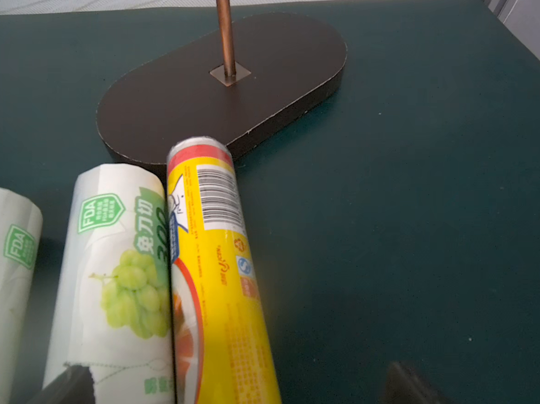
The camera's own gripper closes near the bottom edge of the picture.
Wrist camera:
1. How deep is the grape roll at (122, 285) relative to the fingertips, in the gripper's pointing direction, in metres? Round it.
0.04
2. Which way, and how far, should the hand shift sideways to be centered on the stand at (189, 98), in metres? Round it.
left 0.04
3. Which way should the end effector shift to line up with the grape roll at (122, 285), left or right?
left
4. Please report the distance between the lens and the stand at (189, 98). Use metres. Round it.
0.25
